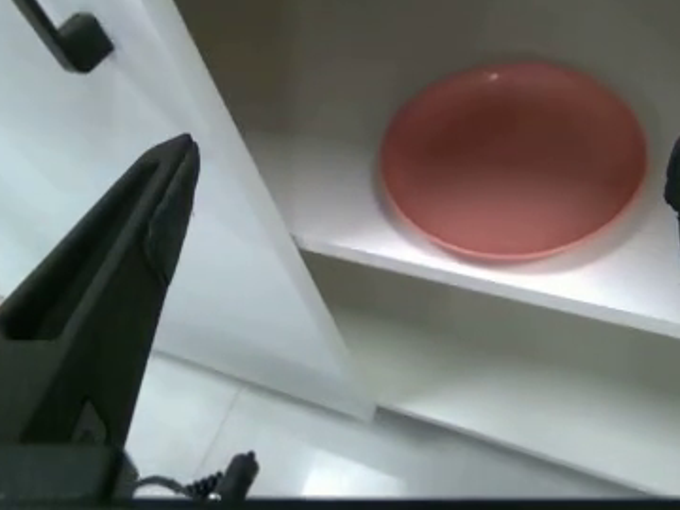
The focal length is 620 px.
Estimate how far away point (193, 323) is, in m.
0.58
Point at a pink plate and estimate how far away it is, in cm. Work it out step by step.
Location: (512, 153)
Endpoints: (383, 179), (645, 144)
Apparent size = √((645 − 383)² + (179 − 144)²) = 264 px
Actual size ≈ 15.9 cm
Depth = focal length × actual size / apparent size = 620 × 15.9 / 264 = 37.3 cm
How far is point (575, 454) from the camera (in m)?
0.54
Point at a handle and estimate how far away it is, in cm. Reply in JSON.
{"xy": [80, 40], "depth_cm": 25.1}
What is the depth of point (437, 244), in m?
0.36
